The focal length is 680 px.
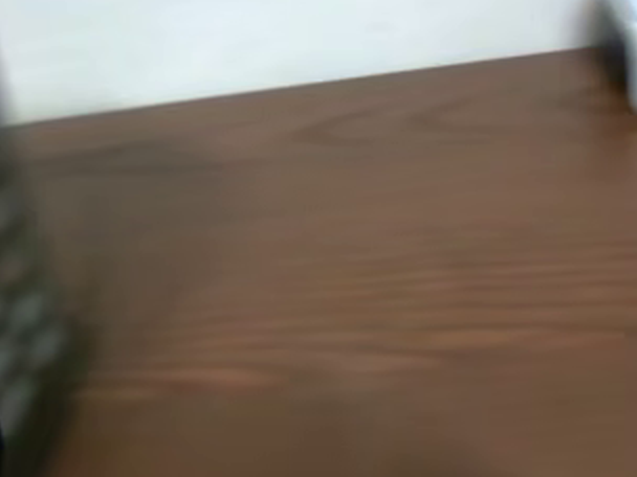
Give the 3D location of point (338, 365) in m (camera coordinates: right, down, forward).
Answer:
(0.010, 0.060, 0.333)

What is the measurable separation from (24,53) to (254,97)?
207mm

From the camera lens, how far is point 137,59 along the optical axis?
60.8cm

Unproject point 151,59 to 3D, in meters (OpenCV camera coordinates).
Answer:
(-0.148, -0.160, 0.608)

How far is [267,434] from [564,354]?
5.53 inches

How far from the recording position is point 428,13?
1.888 feet

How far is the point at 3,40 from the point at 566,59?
0.496m

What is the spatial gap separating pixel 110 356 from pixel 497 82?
1.232ft

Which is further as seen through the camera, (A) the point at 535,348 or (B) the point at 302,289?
(B) the point at 302,289

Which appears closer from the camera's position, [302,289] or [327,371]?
[327,371]

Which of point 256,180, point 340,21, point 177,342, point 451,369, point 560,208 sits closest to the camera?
point 451,369

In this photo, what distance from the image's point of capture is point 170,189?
0.495 m

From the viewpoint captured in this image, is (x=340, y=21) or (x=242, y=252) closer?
(x=242, y=252)

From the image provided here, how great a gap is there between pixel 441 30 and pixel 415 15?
0.026 m

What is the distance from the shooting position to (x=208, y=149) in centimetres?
53.9

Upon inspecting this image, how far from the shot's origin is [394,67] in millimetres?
606

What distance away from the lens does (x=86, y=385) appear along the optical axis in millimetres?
350

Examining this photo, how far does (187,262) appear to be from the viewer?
420mm

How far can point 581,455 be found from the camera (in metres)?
0.271

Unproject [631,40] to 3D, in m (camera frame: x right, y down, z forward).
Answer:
(0.223, -0.141, 0.462)

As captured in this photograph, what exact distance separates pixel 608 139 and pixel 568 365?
8.50 inches

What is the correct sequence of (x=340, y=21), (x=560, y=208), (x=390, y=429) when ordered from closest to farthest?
(x=390, y=429) → (x=560, y=208) → (x=340, y=21)

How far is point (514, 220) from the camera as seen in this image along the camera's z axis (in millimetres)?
401
